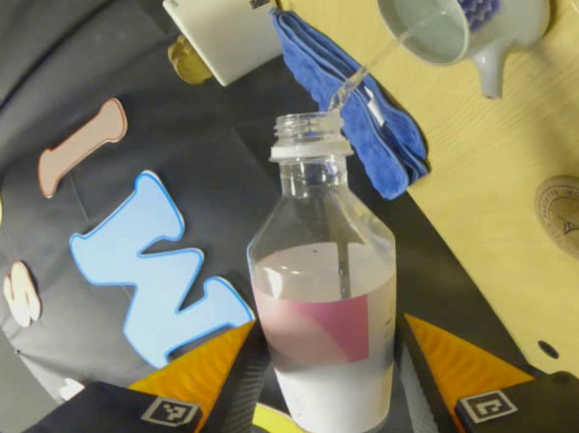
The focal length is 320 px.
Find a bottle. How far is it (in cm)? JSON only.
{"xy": [323, 244], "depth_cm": 10.3}
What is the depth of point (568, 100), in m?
0.143
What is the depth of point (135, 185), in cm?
54.5
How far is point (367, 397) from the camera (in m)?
0.110
